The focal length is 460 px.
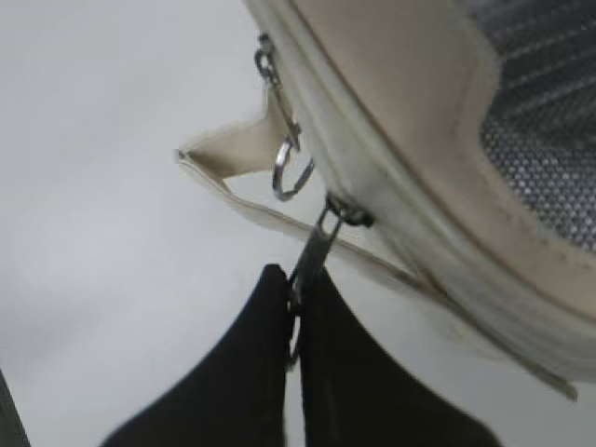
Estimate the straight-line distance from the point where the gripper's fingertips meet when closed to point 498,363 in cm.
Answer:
12.9

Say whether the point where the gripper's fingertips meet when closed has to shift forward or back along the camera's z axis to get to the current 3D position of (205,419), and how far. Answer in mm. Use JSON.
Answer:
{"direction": "back", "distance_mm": 61}

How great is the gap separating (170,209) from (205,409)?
0.718ft

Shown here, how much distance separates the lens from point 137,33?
33.0cm

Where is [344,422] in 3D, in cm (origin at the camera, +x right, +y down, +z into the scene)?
(0.6, 2.7, 5.8)

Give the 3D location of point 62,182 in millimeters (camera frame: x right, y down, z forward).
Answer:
(-155, -16, 301)

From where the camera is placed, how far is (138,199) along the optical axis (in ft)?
0.92

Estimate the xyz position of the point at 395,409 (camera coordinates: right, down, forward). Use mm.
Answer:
(13, 27, 62)

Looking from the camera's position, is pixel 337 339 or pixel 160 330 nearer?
pixel 337 339

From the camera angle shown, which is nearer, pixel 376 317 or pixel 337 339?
pixel 337 339

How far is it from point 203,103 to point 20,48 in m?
0.18

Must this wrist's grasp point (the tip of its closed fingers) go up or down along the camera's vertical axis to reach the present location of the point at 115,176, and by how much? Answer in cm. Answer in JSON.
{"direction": "up", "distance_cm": 4.5}

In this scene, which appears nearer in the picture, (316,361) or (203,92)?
(316,361)

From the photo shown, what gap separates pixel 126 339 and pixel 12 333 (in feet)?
0.26

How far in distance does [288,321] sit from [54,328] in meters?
0.22

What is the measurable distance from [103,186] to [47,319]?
0.09 metres

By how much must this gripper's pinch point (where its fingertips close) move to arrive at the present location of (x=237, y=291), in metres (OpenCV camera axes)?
(-0.032, 0.020, 0.121)

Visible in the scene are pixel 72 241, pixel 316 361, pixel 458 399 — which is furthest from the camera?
pixel 72 241

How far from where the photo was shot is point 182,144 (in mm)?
283

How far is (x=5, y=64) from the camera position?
0.36 meters

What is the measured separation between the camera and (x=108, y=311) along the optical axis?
10.26 inches

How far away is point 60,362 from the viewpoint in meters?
0.26

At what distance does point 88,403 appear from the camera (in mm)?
247

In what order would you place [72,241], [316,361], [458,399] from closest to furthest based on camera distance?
[316,361], [458,399], [72,241]

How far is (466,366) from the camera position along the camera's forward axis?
0.679 ft

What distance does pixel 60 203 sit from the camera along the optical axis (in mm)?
296

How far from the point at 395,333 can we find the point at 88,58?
286mm
